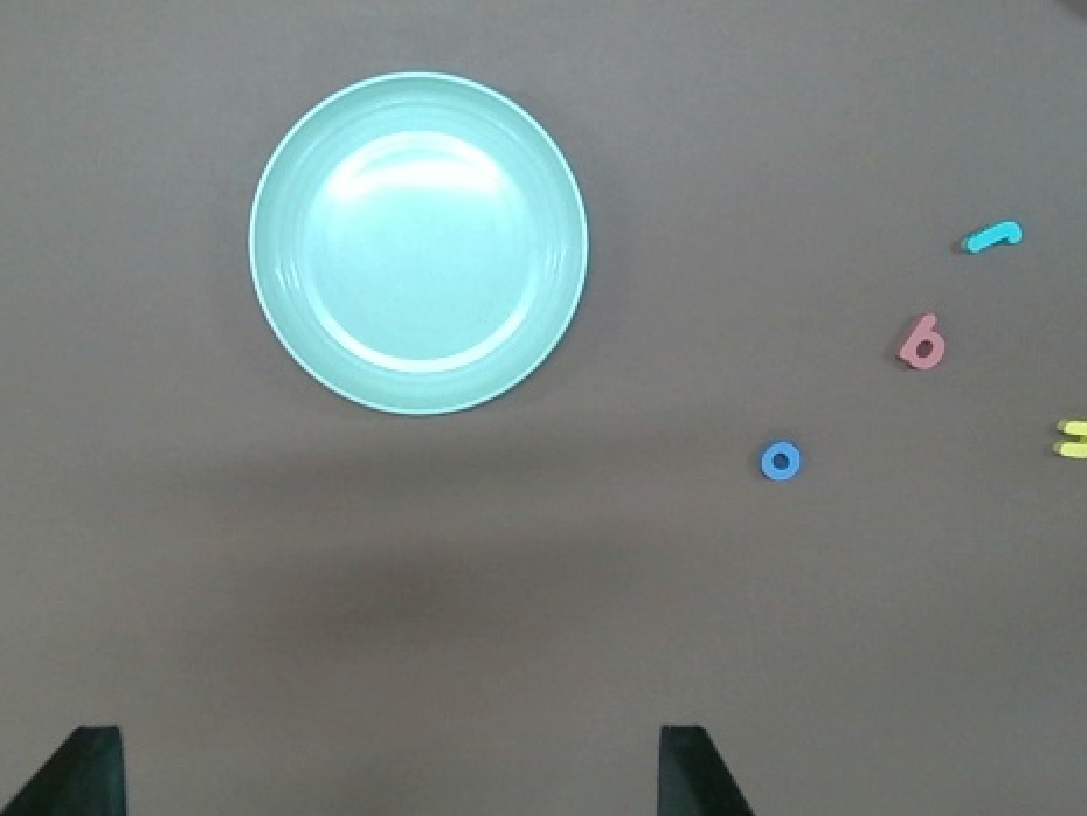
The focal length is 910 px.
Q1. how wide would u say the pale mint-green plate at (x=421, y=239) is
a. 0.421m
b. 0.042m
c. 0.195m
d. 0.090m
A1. c. 0.195m

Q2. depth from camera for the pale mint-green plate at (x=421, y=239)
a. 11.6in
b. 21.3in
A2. b. 21.3in

